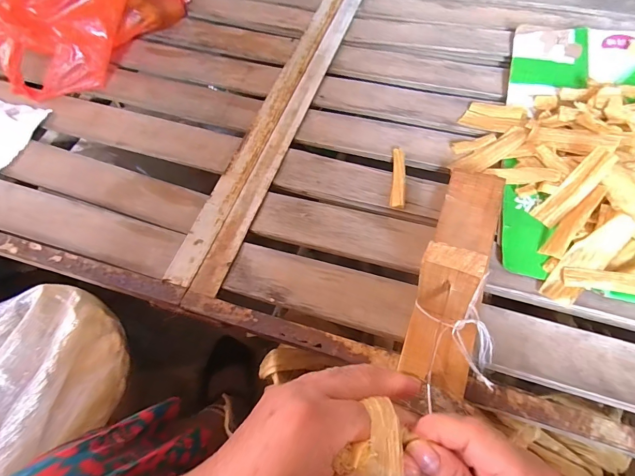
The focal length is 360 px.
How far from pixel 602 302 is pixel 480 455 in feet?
0.81

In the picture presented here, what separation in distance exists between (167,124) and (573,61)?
569 millimetres

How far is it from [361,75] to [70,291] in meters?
0.48

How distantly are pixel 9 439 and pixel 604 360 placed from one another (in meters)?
0.55

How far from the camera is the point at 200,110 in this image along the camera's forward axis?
524 millimetres

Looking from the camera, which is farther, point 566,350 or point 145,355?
point 145,355

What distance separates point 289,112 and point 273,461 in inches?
17.48

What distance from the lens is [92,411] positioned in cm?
39.7

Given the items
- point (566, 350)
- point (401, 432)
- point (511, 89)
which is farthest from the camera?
point (511, 89)

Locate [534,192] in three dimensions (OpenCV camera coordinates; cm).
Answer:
(24.6, -5.2, 38.2)

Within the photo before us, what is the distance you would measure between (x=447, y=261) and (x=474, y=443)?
112mm

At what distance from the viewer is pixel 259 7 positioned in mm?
630

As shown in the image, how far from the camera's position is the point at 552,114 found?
42.3 centimetres

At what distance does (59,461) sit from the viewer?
0.29m

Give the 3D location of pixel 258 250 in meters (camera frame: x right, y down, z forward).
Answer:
(-0.066, 0.014, 0.418)

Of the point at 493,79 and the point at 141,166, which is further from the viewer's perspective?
the point at 141,166

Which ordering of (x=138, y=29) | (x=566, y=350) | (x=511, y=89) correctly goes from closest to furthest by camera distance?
(x=566, y=350) < (x=511, y=89) < (x=138, y=29)

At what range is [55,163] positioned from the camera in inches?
19.60

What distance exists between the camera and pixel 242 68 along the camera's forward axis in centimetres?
56.2

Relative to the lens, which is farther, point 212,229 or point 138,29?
point 138,29

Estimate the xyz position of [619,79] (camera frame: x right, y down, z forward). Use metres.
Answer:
(0.404, -0.212, 0.441)

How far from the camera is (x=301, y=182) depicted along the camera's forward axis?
1.480 feet

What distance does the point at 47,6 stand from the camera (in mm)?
546
